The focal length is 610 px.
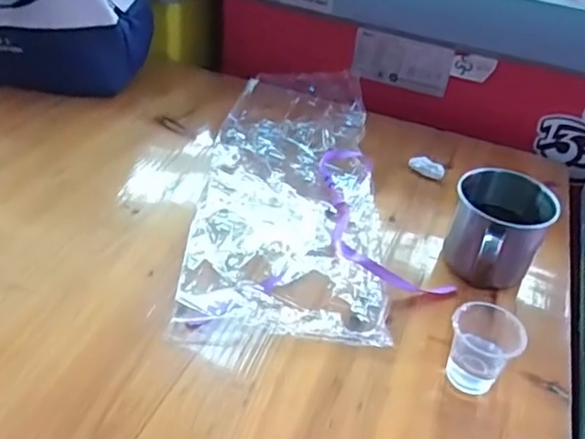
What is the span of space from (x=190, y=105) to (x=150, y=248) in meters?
0.278

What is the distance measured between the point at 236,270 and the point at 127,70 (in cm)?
35.1

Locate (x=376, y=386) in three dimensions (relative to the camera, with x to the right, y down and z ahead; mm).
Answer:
(61, 121, 441)

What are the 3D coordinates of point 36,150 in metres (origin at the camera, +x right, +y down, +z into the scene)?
(-0.271, -0.074, 0.645)

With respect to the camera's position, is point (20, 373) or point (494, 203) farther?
point (494, 203)

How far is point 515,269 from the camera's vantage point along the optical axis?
0.541m

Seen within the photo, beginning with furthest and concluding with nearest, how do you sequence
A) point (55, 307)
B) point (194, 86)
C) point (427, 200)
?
point (194, 86) → point (427, 200) → point (55, 307)

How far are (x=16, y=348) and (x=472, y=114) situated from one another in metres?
0.585

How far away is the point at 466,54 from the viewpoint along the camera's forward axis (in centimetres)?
74.6

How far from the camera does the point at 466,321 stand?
0.499 metres

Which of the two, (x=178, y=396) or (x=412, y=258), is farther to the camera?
(x=412, y=258)

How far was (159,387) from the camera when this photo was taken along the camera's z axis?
1.388 feet

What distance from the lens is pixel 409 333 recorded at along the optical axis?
48.8cm

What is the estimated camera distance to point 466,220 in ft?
1.748

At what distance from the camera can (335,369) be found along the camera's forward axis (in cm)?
44.9

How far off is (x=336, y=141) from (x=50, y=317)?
359mm

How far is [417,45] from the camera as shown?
29.63 inches

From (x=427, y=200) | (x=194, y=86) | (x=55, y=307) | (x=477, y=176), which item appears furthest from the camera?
(x=194, y=86)

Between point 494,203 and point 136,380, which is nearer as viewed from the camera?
point 136,380

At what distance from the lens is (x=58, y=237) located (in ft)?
1.755

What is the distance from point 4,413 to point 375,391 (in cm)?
25.1

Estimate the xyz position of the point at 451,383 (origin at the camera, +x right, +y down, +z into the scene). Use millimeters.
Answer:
(118, 122, 451)

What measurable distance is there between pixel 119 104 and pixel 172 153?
0.140m
